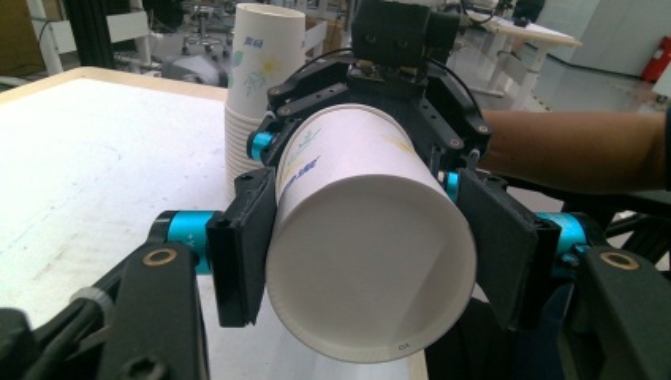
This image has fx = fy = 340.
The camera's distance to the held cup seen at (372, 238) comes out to 3 inches.
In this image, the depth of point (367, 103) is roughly 8 inches.
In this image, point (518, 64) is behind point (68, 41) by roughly 41 inches.
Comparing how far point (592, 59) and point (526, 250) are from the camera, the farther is point (592, 59).
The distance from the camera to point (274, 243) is 3 inches.
